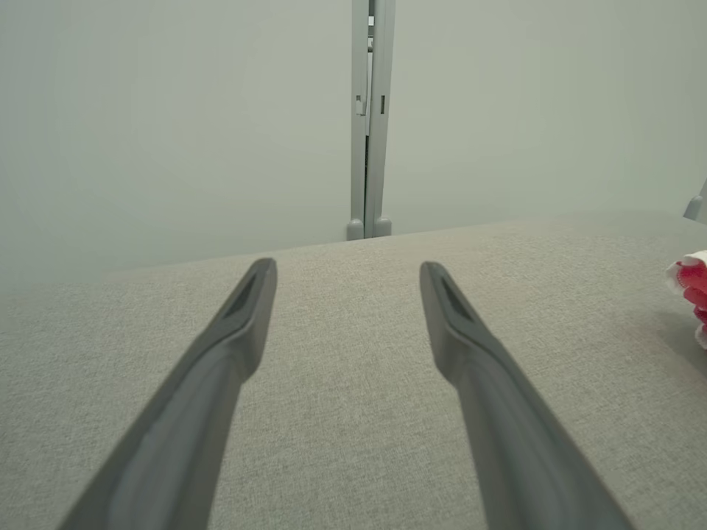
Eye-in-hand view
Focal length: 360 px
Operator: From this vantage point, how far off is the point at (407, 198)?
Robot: ~0.817 meters
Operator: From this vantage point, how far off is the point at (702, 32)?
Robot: ~0.808 meters
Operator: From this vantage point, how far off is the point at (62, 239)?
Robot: ~0.645 meters
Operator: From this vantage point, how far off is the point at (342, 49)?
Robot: ~0.632 meters
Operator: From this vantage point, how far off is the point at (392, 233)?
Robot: ~0.852 meters
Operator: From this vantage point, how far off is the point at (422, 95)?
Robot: ~0.710 meters
